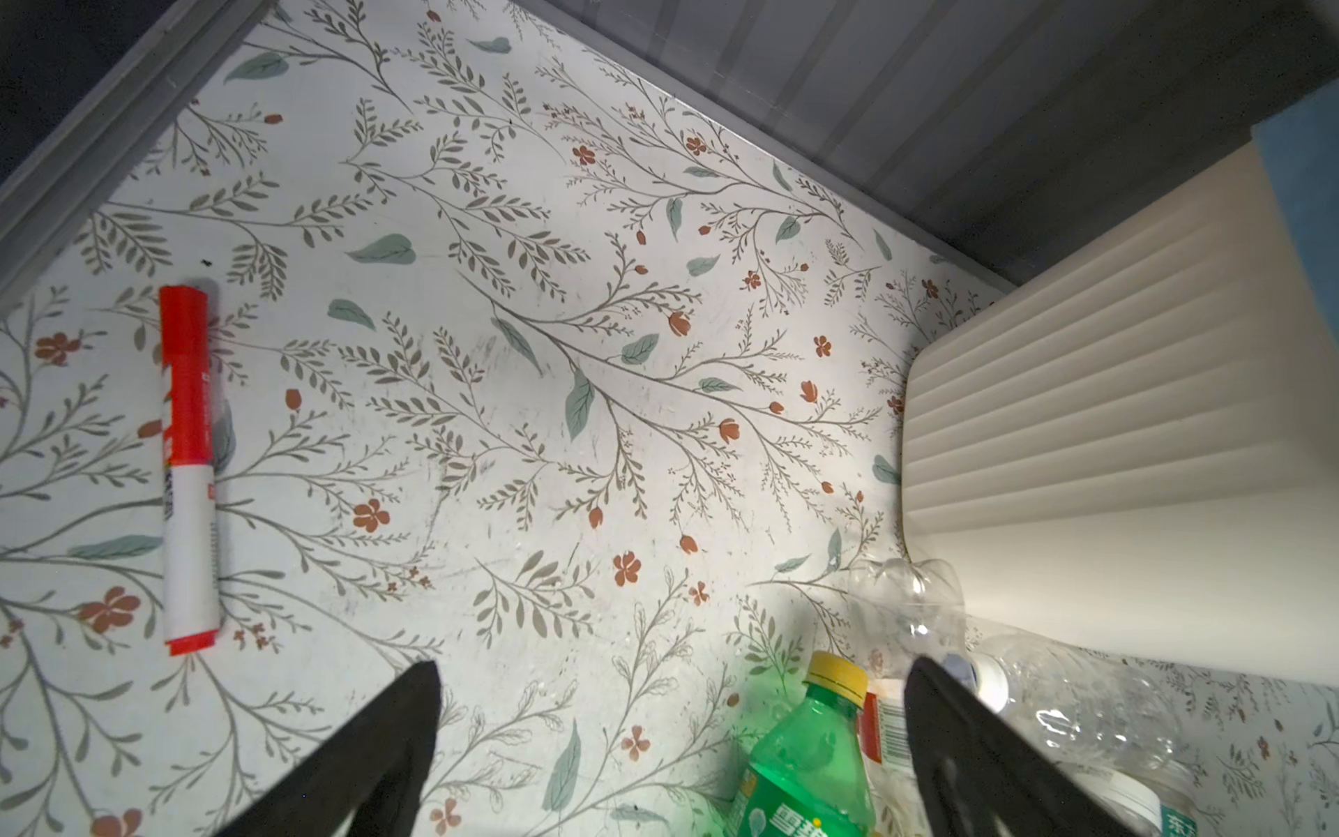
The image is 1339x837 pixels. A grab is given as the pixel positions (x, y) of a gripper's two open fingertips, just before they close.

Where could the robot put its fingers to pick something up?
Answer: [[141, 470], [251, 455]]

